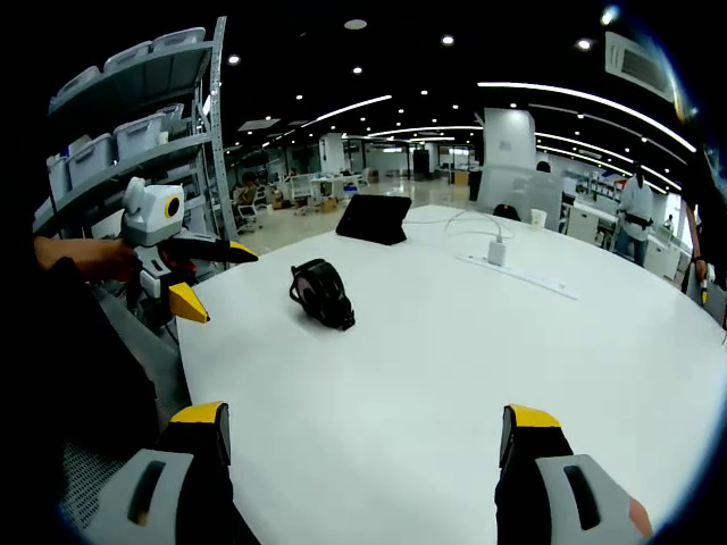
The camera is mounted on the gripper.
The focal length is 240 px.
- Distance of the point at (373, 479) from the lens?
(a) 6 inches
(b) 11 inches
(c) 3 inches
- (a)
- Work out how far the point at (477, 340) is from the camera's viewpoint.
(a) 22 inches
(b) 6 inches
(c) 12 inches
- (c)
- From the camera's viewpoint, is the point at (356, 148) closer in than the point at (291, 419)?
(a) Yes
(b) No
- (b)
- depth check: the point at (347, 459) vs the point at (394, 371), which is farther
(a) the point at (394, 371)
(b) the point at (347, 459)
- (a)
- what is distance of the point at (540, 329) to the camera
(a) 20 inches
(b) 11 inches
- (b)
